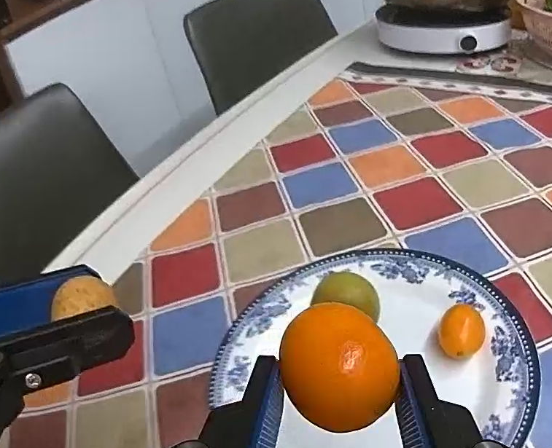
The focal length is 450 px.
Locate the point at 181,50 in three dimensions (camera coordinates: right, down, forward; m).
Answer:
(-0.272, -0.478, 1.166)

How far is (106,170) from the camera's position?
0.862m

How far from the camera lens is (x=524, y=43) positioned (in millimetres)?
700

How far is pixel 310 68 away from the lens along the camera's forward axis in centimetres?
75.9

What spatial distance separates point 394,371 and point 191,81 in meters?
1.229

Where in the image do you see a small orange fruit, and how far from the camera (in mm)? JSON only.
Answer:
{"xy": [461, 331], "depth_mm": 262}

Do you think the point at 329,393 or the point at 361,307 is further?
the point at 361,307

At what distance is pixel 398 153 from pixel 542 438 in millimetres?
344

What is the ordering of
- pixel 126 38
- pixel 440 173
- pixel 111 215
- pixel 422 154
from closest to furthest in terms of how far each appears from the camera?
pixel 440 173
pixel 422 154
pixel 111 215
pixel 126 38

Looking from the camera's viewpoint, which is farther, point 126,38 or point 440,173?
point 126,38

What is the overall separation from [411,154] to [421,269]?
0.191 meters

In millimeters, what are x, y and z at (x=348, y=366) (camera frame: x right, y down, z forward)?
(17, 34, 103)

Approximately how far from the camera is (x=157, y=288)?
1.334 feet

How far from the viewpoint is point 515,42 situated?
27.74 inches

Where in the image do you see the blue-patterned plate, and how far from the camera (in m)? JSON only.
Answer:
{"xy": [515, 336], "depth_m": 0.261}

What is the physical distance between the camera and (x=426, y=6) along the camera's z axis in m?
0.651

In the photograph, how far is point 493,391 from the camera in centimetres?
24.1

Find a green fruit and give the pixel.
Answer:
(347,293)

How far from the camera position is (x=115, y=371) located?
0.340 m

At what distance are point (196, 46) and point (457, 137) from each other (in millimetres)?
555
